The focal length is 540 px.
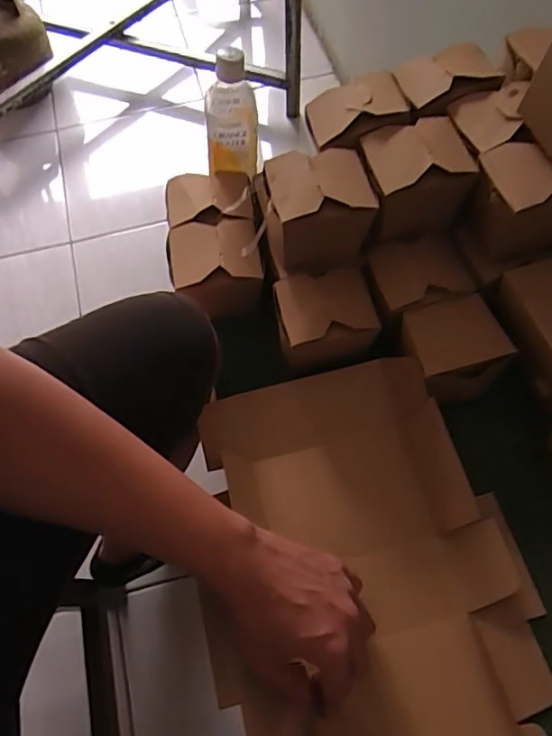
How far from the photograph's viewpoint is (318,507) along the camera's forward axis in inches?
22.16

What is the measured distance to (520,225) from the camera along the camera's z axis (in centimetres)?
54.6

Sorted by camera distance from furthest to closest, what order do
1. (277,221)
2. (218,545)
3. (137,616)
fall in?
1. (137,616)
2. (277,221)
3. (218,545)

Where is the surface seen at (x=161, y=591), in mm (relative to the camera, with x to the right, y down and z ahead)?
(-197, 384, 920)

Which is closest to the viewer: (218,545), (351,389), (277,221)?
(218,545)

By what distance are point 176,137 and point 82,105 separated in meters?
0.33

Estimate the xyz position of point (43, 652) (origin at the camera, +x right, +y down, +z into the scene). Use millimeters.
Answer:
(-377, 462, 867)

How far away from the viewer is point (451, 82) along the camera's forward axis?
59.0 cm

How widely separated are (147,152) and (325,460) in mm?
1510

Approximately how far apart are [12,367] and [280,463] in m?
0.29

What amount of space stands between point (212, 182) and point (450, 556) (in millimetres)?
491

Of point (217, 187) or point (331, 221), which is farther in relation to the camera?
point (217, 187)

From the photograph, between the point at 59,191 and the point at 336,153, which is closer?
the point at 336,153

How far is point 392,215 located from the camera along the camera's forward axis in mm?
563

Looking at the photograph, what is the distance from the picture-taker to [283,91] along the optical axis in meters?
1.45

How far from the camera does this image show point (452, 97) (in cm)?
59.3

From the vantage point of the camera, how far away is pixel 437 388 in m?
0.56

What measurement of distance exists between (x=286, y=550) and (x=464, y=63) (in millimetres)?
545

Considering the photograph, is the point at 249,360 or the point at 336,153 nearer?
the point at 336,153

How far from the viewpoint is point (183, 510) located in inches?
15.73

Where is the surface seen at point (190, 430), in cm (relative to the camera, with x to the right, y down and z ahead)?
(-9.6, 7.1, 60.8)

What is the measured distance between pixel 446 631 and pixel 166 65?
5.449ft

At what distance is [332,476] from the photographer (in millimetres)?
573
